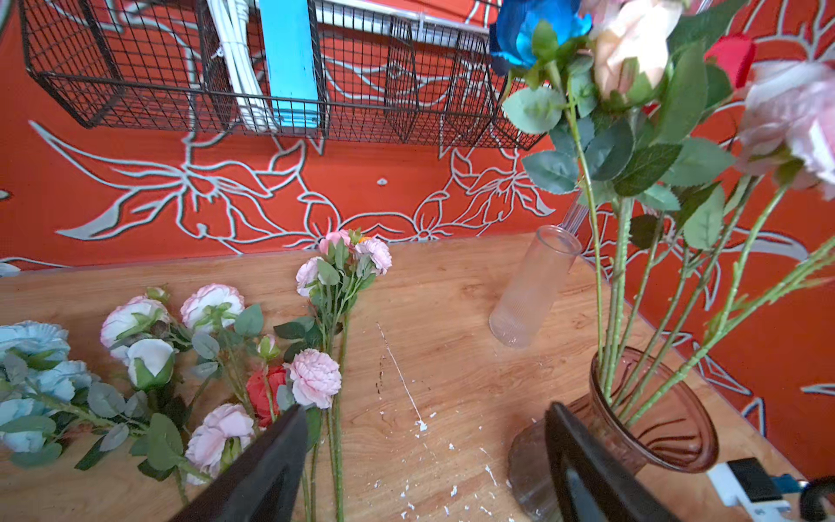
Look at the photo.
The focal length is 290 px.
> If the camera had to face the vase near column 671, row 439 squarely, which way would it rotate, left or right? Return JSON.
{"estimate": "right"}
> If the vase were slid sideways to the nearer side edge of the photo, which edge would it reach, left or right? Return JSON.
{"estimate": "right"}
> In a sideways sweep starting at the far left edge of the camera view, does the gripper line up with the pink bloom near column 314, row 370 before or after its current spot? Return JSON.
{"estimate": "before"}
> Nudging the red rose near column 276, row 377 sideways with fingers on its right side in the camera's view: toward the gripper or away from the gripper? Return JSON.
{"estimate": "away from the gripper"}
